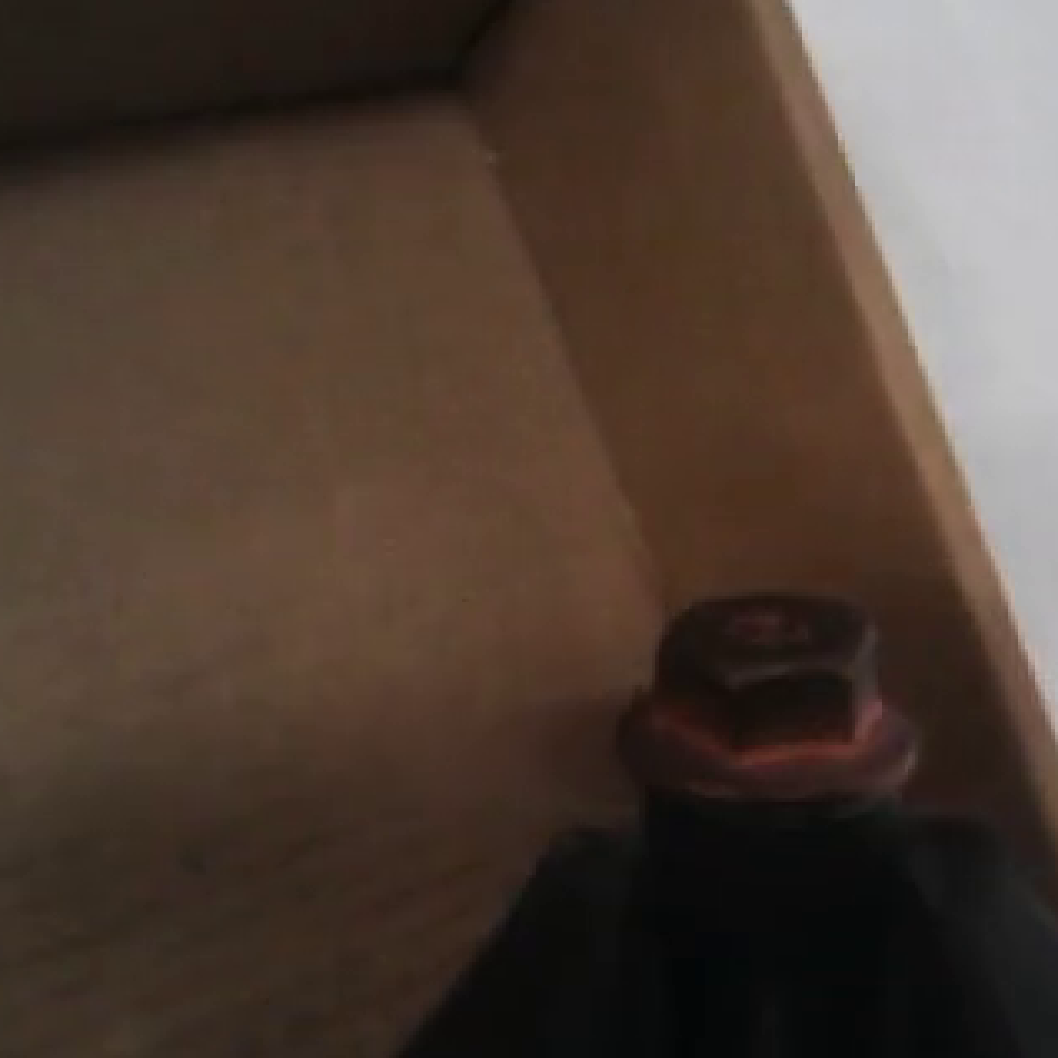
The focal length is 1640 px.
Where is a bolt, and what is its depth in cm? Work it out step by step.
Position in the image: (766, 710)
Edge pixels: (637, 698), (883, 698)
Apparent size = 883 - 637 = 246 px
Physical size ≈ 1.6 cm
Distance from the camera = focal length · physical size / apparent size = 1640 · 1.6 / 246 = 10.7 cm
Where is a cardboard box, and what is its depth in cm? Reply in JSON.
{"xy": [287, 274], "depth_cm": 16.5}
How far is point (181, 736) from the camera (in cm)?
15.2
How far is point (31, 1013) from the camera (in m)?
0.143
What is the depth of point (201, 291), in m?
0.161
